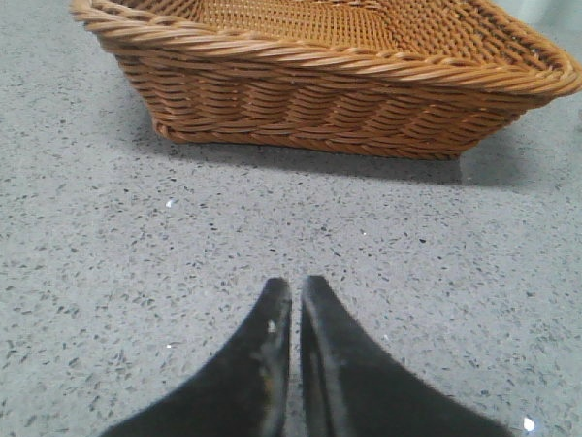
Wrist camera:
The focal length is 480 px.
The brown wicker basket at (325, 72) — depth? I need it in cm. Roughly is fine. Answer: about 20 centimeters
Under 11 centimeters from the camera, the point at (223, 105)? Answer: nope
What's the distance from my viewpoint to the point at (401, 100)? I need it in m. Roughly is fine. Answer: about 0.22 meters
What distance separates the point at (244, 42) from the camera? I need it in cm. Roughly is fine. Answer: about 19 centimeters
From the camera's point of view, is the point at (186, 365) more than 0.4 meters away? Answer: nope
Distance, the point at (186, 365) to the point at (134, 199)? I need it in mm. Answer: about 86 millimeters
